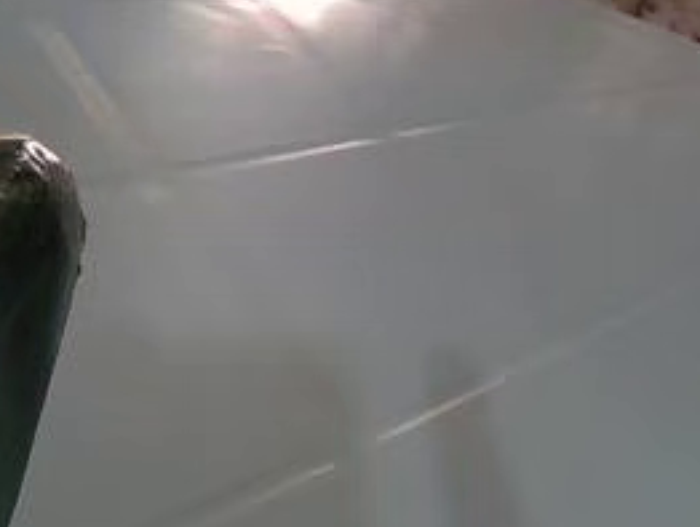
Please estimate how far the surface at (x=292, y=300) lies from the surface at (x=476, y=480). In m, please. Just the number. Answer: 0.068
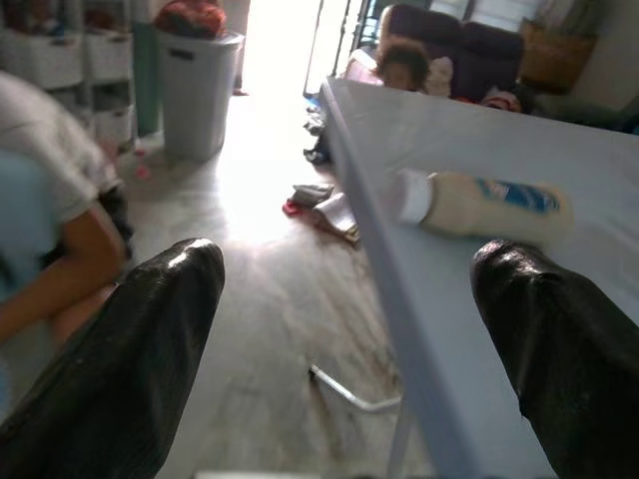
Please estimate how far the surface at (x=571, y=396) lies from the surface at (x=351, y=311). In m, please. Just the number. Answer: 1.202
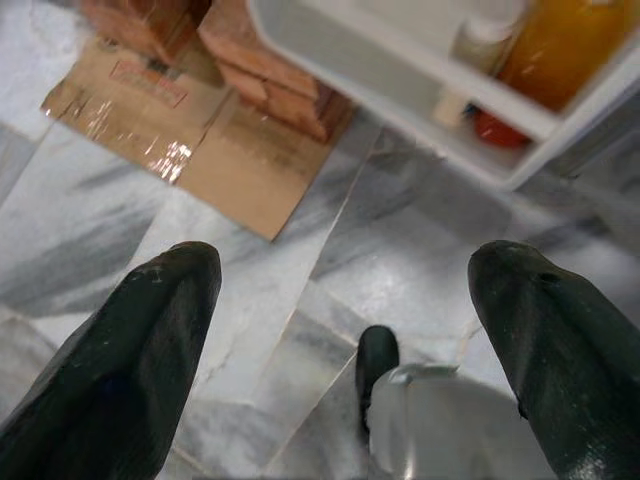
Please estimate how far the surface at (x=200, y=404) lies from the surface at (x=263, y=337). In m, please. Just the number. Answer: 0.152
